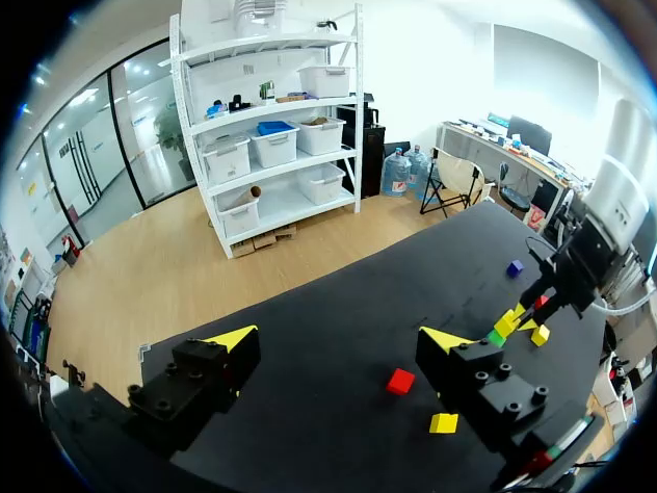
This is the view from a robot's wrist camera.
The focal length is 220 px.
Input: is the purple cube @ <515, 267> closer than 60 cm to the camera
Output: yep
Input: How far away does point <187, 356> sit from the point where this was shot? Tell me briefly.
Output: The camera depth at point <187, 356> is 6.5 cm.
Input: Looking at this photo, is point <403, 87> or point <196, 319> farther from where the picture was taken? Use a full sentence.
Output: Of point <403, 87> and point <196, 319>, the more remote from the camera is point <403, 87>.
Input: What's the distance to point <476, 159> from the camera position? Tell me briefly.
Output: Measured from the camera, point <476, 159> is 238.0 cm away.
